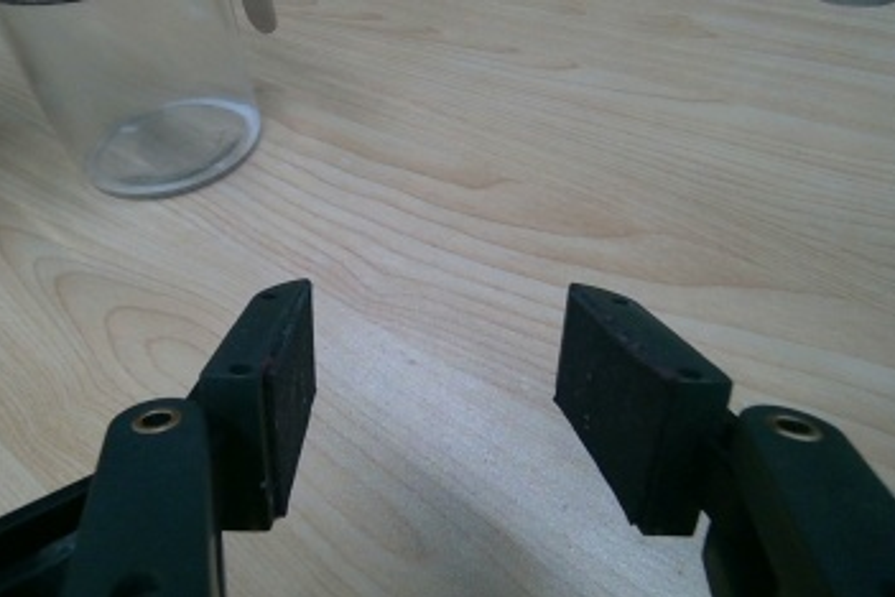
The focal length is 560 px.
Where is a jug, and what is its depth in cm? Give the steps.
Position in the image: (131, 62)
Opposite edges: (39, 99), (253, 99)
Span in pixels = 253 - 39 = 214 px
True span ≈ 7.4 cm
Distance from the camera = focal length · true span / span in pixels = 560 · 7.4 / 214 = 19.4 cm
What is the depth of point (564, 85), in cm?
25.3
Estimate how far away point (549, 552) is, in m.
0.124
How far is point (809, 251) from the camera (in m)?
0.178
